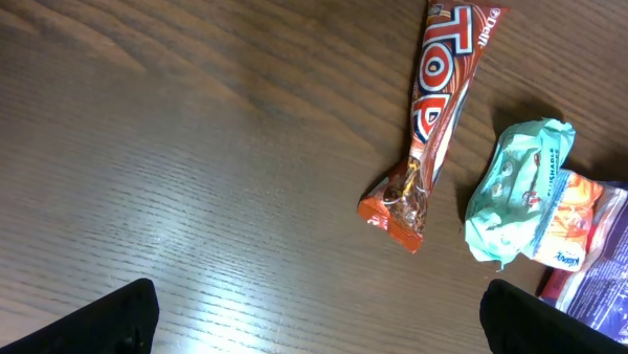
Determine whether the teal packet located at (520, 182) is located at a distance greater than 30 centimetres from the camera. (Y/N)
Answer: N
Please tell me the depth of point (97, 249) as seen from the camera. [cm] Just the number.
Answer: 23.4
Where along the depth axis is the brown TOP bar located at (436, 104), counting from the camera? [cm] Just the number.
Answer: 21.7
